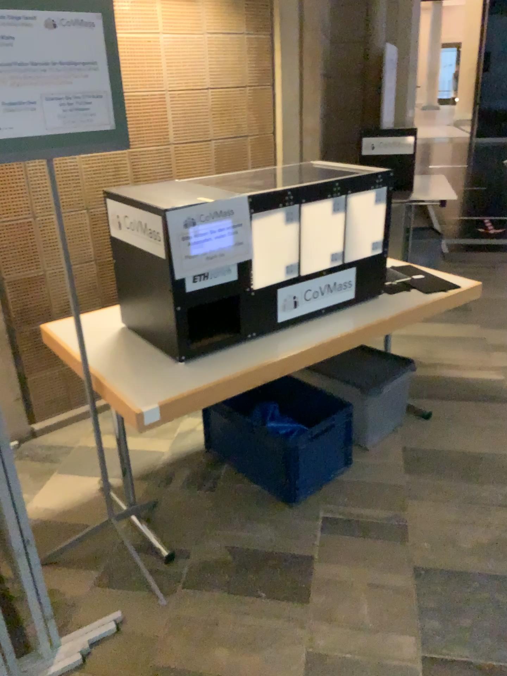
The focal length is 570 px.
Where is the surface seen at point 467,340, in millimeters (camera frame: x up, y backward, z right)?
(-65, -3637, 1382)

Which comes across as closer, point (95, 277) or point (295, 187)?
point (295, 187)

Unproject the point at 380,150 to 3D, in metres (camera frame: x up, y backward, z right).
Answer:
(1.52, -4.77, 1.08)

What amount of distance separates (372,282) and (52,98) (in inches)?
55.2

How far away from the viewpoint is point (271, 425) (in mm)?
2432

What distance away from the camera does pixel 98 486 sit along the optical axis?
2426 millimetres

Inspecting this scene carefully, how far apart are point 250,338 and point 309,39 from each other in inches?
83.2

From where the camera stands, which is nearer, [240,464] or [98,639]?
[98,639]

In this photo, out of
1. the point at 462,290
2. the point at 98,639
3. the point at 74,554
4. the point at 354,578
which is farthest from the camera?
the point at 462,290

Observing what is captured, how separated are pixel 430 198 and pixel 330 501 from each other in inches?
127

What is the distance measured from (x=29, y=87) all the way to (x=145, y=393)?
886 millimetres

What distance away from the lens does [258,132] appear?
10.6 ft

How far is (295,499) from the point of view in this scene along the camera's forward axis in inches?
90.4

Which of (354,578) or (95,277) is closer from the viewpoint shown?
(354,578)

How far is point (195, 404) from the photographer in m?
1.72

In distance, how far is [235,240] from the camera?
184 cm

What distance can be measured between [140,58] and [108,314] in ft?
4.05

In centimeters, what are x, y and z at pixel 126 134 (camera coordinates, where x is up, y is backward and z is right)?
(94, -272, -60)

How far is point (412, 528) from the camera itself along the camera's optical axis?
2.15 m

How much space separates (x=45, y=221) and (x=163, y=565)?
60.7 inches

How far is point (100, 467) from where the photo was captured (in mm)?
1949

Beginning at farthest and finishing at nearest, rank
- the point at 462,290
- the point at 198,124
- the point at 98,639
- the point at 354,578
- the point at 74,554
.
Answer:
the point at 198,124 > the point at 462,290 > the point at 74,554 > the point at 354,578 > the point at 98,639

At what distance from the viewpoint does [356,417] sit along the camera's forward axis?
8.28 ft
